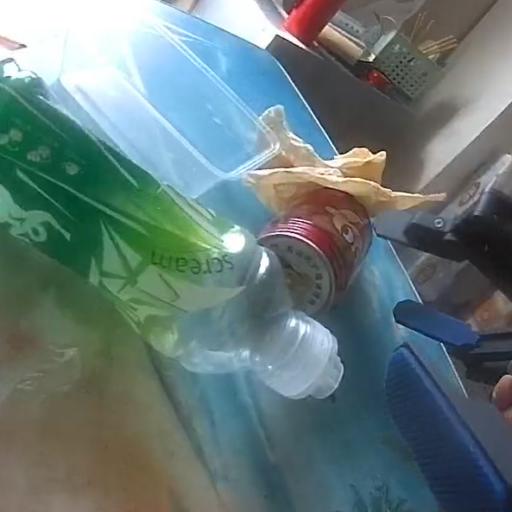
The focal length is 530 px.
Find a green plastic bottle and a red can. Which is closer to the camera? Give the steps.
Green plastic bottle: at (182, 274), depth ≈ 21.3 cm
Red can: at (321, 238), depth ≈ 28.1 cm
Comparison: 21.3 < 28.1
Closer to the camera: green plastic bottle
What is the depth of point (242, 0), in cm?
115.2
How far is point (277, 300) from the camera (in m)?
0.230
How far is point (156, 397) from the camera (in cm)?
23.2
